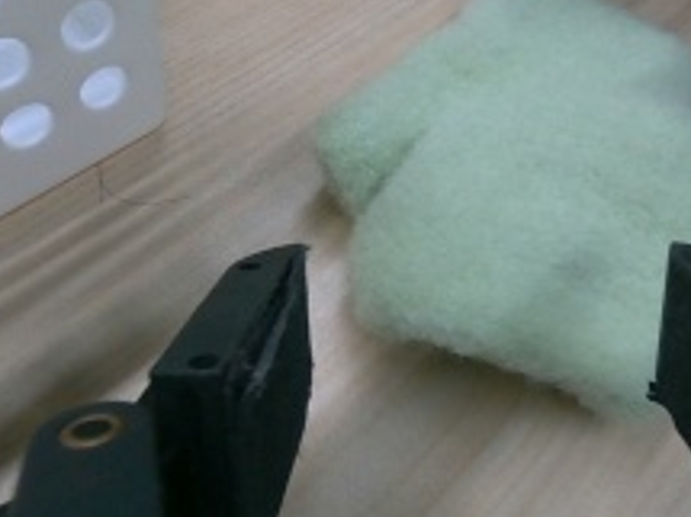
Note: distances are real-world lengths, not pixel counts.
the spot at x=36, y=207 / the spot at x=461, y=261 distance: 8.5 centimeters
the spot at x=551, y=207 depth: 12.7 centimeters
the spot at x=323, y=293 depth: 14.2 centimeters
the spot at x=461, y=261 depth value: 12.3 centimeters
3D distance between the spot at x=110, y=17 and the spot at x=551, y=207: 8.4 centimeters
